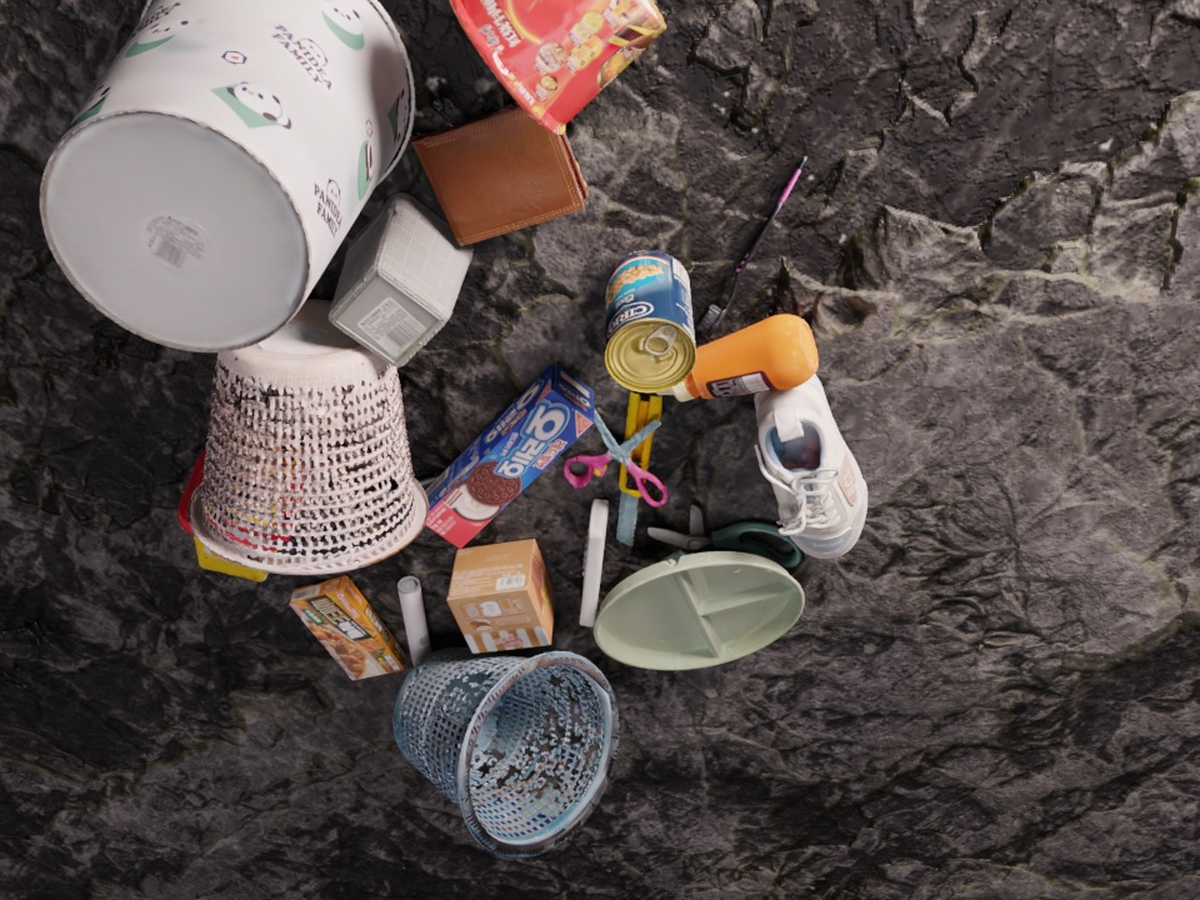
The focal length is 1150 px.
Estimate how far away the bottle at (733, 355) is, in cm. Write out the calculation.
Opposite edges: (664, 392), (815, 341)
True size: about 14.5 cm
Apparent size = sqrt((815 - 664)^2 + (392 - 341)^2) = 159 px
Depth = focal length * true size / apparent size = 1150 * 14.5 / 159 = 104.9 cm
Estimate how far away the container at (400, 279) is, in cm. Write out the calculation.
Opposite edges: (443, 231), (351, 339)
True size: about 12.2 cm
Apparent size = sqrt((443 - 351)^2 + (339 - 231)^2) = 142 px
Depth = focal length * true size / apparent size = 1150 * 12.2 / 142 = 98.8 cm
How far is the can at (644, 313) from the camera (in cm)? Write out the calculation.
Opposite edges: (650, 250), (650, 393)
True size: about 12.2 cm
Apparent size = 393 - 250 = 143 px
Depth = focal length * true size / apparent size = 1150 * 12.2 / 143 = 98.1 cm
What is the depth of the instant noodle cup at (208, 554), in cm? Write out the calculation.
Opposite edges: (198, 455), (264, 580)
True size: about 14.9 cm
Apparent size = sqrt((264 - 198)^2 + (580 - 455)^2) = 141 px
Depth = focal length * true size / apparent size = 1150 * 14.9 / 141 = 121.5 cm
